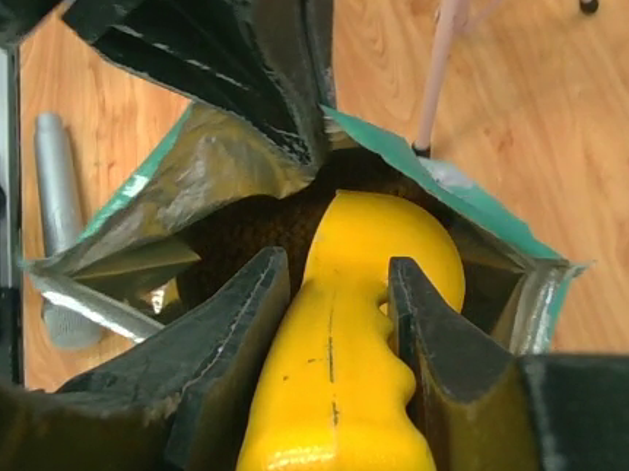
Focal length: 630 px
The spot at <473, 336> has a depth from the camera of 9.3 centimeters.
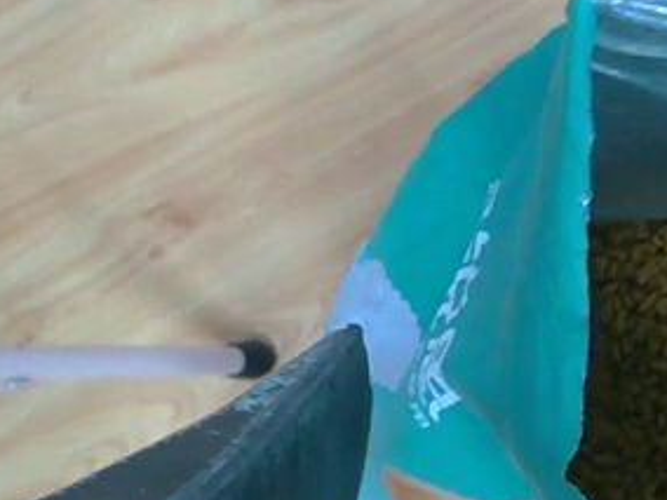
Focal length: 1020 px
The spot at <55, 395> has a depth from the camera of 55.7 centimeters.
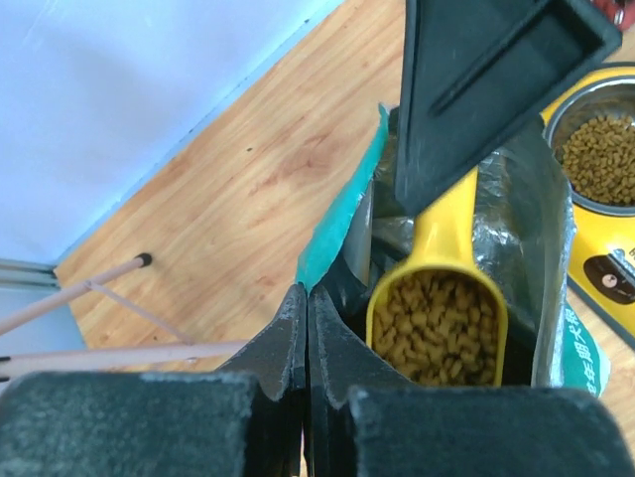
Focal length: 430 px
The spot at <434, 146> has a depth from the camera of 15.1 centimeters.
